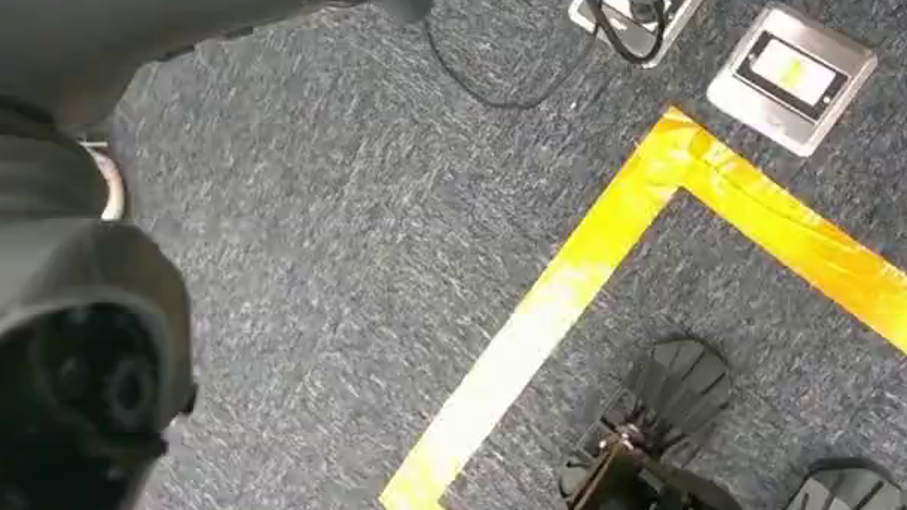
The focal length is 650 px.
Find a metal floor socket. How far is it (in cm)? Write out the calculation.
Position in the image: (788, 81)
Edges: (739, 41), (842, 112)
Size in the image = √((842 − 739)² + (112 − 41)²) = 125 px
Real size ≈ 11.8 cm
Distance = focal length × real size ÷ size in the image = 650 × 11.8 ÷ 125 = 61.4 cm
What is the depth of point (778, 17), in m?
0.636
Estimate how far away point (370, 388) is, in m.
0.761
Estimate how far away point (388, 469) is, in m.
0.741
